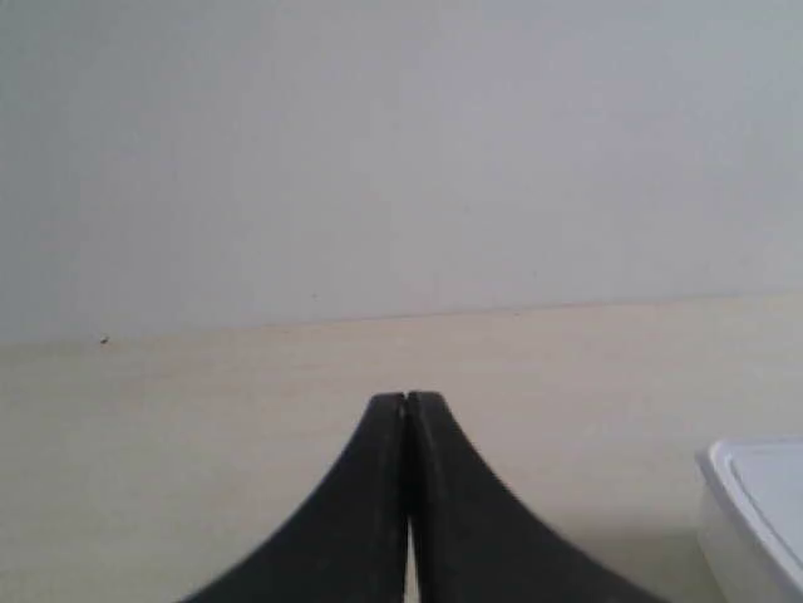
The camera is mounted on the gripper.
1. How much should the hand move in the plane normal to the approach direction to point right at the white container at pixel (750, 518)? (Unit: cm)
Right: 18.6 cm, then down: 16.7 cm.
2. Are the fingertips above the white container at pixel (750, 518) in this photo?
Yes.
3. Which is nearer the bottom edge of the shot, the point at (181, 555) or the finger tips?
The point at (181, 555).
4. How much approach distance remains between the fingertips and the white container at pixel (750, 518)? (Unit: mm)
Around 165 mm.
